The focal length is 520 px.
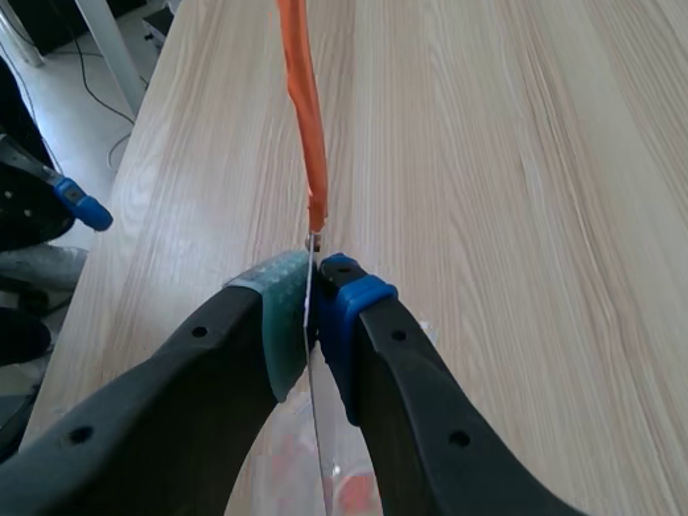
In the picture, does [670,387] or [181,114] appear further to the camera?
[181,114]

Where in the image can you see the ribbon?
[300,93]

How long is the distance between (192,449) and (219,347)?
1.6 centimetres

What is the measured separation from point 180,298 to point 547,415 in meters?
0.263

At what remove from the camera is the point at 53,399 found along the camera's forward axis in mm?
346

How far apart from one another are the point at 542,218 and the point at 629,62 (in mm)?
227

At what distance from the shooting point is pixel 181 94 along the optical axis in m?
0.523

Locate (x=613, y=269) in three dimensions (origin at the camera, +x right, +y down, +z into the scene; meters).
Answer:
(0.194, 0.009, 0.364)

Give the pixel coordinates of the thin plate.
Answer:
(316,396)

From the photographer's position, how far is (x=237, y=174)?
0.451m

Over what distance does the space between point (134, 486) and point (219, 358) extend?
0.082 feet

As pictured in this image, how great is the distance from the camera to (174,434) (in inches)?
2.90

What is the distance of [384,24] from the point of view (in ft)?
1.847

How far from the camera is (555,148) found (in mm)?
436

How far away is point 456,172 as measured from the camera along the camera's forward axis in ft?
1.415

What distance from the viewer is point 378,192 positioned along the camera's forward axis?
0.426m

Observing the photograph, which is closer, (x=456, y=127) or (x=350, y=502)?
(x=350, y=502)

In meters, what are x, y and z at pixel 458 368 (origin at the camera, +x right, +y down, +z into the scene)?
(0.075, 0.072, 0.332)

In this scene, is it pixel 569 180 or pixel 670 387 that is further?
pixel 569 180
